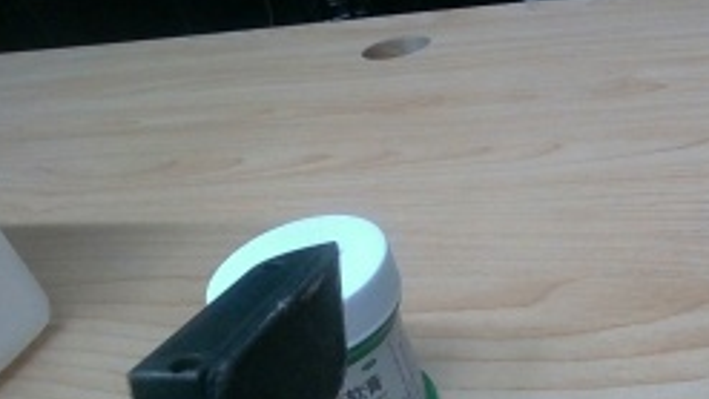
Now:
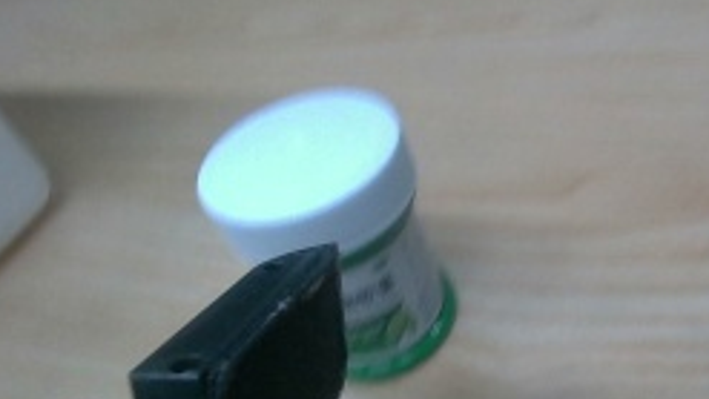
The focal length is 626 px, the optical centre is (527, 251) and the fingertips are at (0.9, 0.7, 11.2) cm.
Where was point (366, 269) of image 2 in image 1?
[356, 368]
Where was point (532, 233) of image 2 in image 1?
[507, 338]
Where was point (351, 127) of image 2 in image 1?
[344, 243]
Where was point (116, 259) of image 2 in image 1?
[111, 379]
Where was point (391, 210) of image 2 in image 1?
[378, 316]
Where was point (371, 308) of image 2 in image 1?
out of view
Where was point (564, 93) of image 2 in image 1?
[532, 212]
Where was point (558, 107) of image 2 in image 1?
[527, 225]
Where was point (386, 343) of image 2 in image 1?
out of view
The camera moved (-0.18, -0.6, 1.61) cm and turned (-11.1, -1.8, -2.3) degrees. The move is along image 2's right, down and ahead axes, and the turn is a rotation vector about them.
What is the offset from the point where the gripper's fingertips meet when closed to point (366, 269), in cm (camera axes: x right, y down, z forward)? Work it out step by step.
Match in image 1: (356, 368)
Lens distortion: small
Without the rotation = (356, 368) rotated by (11.1, 1.8, 2.3) degrees = (378, 239)
Disparity in y = 239 - 269 = -30 px
Pixels from centre = 239 - 251 = -12 px
Depth = (focal length · move down - pixels from centre · move ahead) / disparity = (626 · (-0.6) - (-12) · 1.61) / (-30) = (-375.6 - (-19.32)) / (-30) = -356.28 / (-30) = 11.9 cm
Right of the camera = (x - centre x) · depth / focal length = (366 - 527) · 11.9 / 626 = -3.1 cm
Down from the camera = (y - centre y) · depth / focal length = (269 - 251) · 11.9 / 626 = 0.3 cm
Offset = (right, down, depth) - fingertips = (-3.1, 0.3, 11.9) - (0.9, 0.7, 11.2) = (-4.0, -0.4, 0.7) cm
Would the fingertips close on that exact spot? maybe
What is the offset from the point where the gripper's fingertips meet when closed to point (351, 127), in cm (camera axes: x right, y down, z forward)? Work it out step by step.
Match in image 1: (344, 243)
Lens distortion: small, but the parallax is too slight for a reliable depth
Depth ≈ 12.5 cm
Right of the camera = (x - centre x) · depth / focal length = (351 - 527) · 12.5 / 626 = -3.5 cm
Down from the camera = (y - centre y) · depth / focal length = (127 - 251) · 12.5 / 626 = -2.5 cm
Offset = (right, down, depth) - fingertips = (-3.5, -2.5, 12.5) - (0.9, 0.7, 11.2) = (-4.4, -3.2, 1.3) cm
Would the fingertips close on that exact spot? no
